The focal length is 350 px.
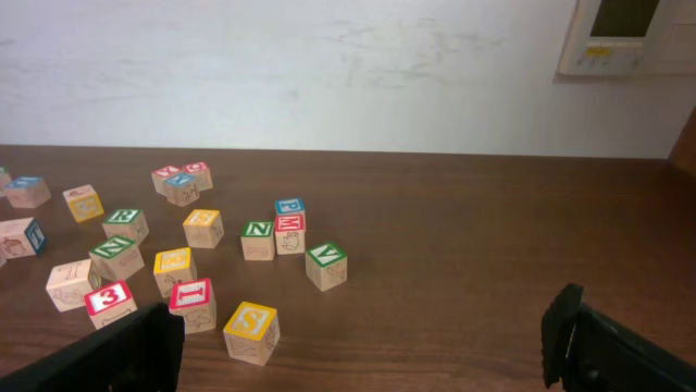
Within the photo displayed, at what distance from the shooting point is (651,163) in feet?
1.98

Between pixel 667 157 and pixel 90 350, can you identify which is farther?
pixel 667 157

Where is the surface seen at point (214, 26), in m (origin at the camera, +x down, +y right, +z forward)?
(-0.254, -0.196, 0.529)

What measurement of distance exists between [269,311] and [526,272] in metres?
0.26

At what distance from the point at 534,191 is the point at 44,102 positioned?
2.639 feet

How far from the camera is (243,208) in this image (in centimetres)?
45.9

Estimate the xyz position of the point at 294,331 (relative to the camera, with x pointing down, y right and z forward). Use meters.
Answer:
(0.114, -0.042, 0.293)

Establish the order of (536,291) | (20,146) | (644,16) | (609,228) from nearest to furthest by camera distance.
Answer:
(536,291)
(609,228)
(644,16)
(20,146)

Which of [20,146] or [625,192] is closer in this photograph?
[625,192]

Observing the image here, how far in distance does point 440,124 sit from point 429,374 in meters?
0.44

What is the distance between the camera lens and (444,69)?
0.56 m

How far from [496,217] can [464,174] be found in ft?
0.40

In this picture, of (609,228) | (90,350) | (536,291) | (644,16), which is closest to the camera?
(90,350)

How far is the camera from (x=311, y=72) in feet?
1.84

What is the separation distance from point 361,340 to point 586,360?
9.00 inches

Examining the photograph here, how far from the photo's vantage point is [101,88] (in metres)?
0.58

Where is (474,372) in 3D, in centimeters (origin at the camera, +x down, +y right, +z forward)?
(13.4, 9.8, 26.4)

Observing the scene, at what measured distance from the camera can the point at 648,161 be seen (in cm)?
61.2

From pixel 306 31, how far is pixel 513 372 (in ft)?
1.65

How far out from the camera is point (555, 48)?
539 mm

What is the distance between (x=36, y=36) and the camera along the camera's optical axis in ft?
1.77

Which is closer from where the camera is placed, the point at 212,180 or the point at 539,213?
the point at 539,213

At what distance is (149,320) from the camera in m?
0.08
